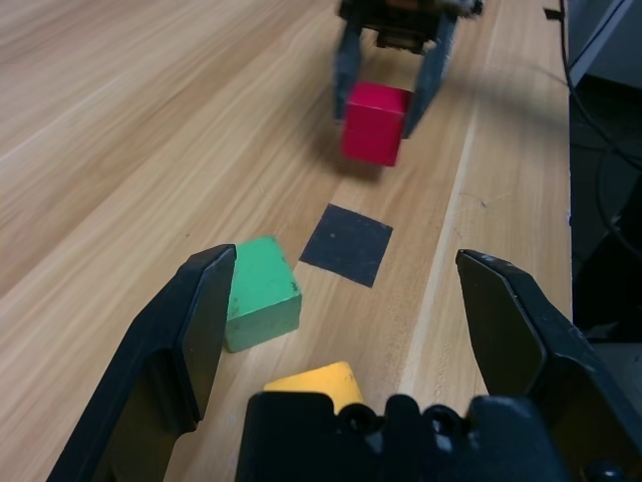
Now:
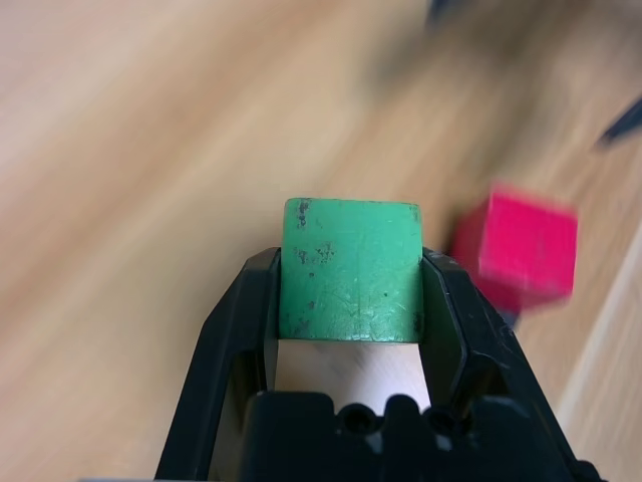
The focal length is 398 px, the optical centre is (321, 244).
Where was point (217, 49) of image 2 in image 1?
[133, 123]
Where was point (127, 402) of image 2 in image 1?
[71, 370]
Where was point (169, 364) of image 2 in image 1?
[108, 335]
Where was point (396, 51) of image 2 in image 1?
[270, 112]
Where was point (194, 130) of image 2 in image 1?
[118, 174]
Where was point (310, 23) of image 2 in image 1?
[204, 101]
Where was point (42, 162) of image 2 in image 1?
out of view
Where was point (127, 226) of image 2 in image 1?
[65, 243]
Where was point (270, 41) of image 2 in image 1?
[174, 114]
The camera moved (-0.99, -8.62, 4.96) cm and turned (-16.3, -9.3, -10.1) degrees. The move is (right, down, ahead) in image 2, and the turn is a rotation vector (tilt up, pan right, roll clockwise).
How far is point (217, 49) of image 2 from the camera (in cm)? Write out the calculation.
In image 1: (133, 123)
Lens distortion: small
Corrected for the turn = (133, 123) rotated by (16.3, 9.3, 10.1) degrees = (222, -34)
Shift in y = -34 - 49 = -83 px
Pixels from centre = -34 - 244 = -278 px
Depth = (focal length × move down - pixels from centre × move ahead) / shift = (398 × (-8.62) - (-278) × 4.96) / (-83) = (-3430.76 - (-1378.88)) / (-83) = -2051.88 / (-83) = 24.7 cm
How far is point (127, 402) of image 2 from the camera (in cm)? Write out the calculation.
In image 1: (71, 370)
Lens distortion: small
Corrected for the turn = (71, 370) rotated by (16.3, 9.3, 10.1) degrees = (153, 213)
Shift in y = 213 - 402 = -189 px
Pixels from centre = 213 - 244 = -31 px
Depth = (focal length × move down - pixels from centre × move ahead) / shift = (398 × (-8.62) - (-31) × 4.96) / (-189) = (-3430.76 - (-153.76)) / (-189) = -3277 / (-189) = 17.3 cm
